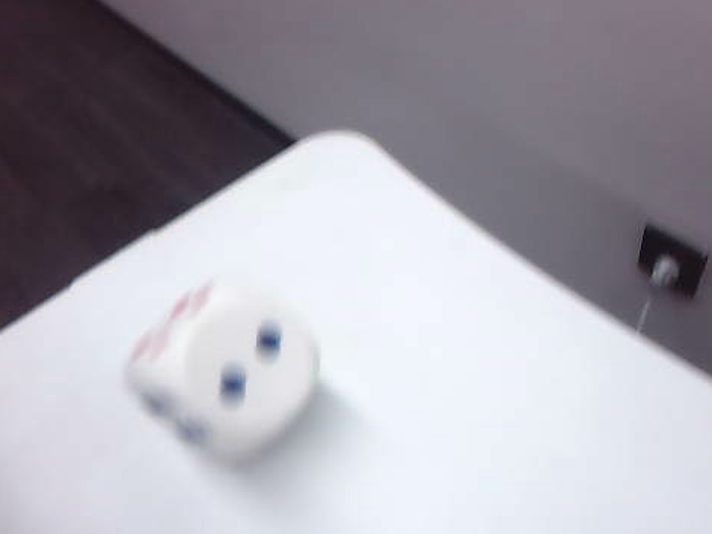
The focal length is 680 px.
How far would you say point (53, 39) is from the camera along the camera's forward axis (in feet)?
7.168

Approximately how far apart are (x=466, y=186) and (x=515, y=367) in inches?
30.10

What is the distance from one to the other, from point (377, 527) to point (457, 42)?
29.69 inches

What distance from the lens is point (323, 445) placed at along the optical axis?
0.431 m

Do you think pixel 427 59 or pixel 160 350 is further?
pixel 427 59

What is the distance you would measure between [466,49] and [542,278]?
564mm

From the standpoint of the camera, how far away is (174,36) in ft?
6.400

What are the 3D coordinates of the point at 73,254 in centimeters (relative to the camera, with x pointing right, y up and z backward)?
(-60.7, 2.6, -154.8)

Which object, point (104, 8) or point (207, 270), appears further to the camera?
point (104, 8)

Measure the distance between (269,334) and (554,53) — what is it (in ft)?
1.975

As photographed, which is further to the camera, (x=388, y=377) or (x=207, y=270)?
(x=207, y=270)

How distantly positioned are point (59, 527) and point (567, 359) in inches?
13.04

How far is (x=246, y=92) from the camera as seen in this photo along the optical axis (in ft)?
5.714

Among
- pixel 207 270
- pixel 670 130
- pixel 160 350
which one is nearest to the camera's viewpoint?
pixel 160 350

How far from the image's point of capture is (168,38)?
2.000 meters

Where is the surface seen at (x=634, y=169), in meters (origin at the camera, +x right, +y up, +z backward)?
(0.346, 0.121, -0.836)

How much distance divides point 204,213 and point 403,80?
2.094ft

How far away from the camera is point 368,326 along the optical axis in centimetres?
48.9

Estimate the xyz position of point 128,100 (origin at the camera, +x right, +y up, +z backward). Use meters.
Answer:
(-0.597, 0.439, -1.905)

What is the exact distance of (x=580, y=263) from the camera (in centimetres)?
105.0

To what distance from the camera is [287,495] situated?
1.353ft

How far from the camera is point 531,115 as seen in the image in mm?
931

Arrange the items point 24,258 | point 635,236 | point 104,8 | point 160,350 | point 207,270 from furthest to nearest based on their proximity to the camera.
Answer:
point 104,8 → point 24,258 → point 635,236 → point 207,270 → point 160,350
